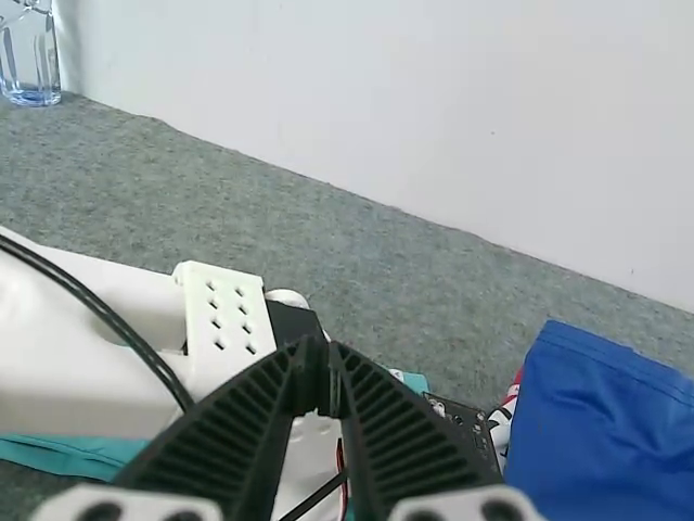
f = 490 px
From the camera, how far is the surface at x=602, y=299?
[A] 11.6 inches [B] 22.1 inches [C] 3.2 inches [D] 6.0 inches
B
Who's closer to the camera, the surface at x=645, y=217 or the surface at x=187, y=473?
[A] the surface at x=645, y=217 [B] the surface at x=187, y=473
B
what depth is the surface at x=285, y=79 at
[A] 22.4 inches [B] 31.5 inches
A
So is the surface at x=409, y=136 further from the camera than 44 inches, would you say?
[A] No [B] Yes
A
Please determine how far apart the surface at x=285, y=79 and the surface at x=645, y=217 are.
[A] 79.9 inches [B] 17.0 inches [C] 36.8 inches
B
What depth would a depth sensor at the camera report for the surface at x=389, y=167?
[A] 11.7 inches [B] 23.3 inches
B
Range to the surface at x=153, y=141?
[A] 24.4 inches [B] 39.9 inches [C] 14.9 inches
A
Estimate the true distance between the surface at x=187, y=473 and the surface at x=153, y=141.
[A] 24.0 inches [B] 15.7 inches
A
